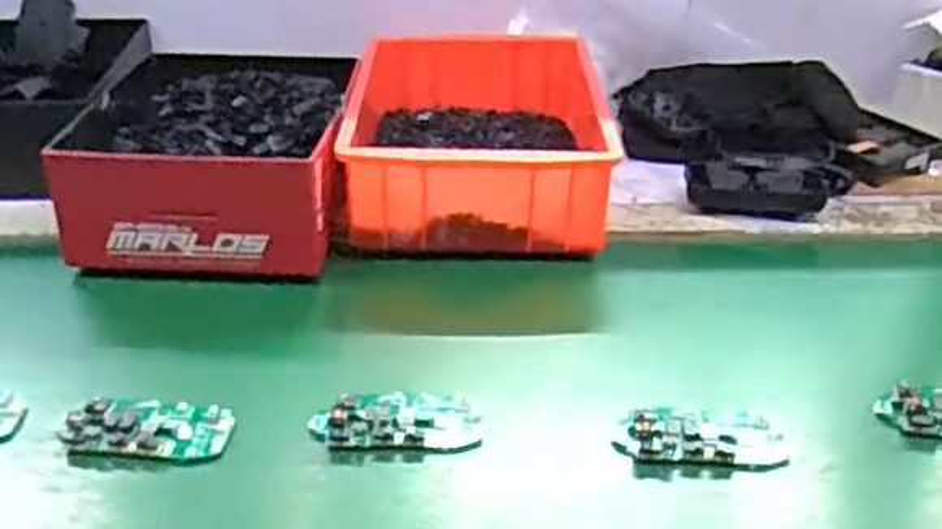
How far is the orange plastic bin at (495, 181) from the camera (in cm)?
84.6
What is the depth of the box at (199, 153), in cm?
78.7
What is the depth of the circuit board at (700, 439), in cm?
58.1
